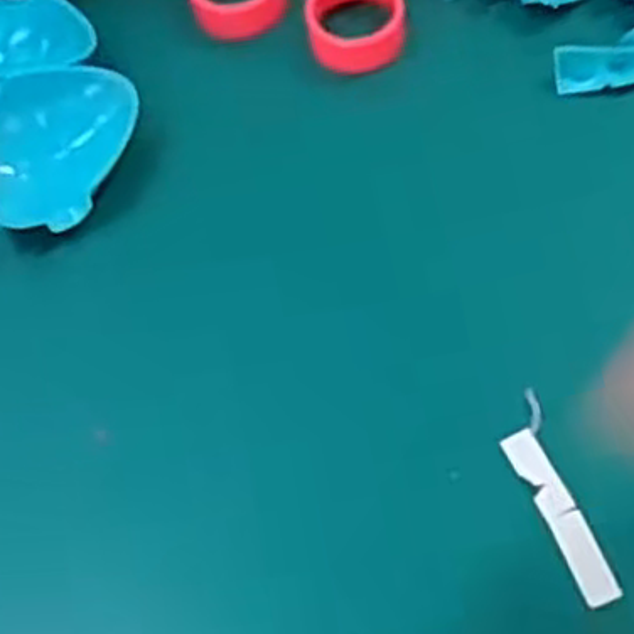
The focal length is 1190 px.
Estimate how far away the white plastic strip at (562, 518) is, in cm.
25.1
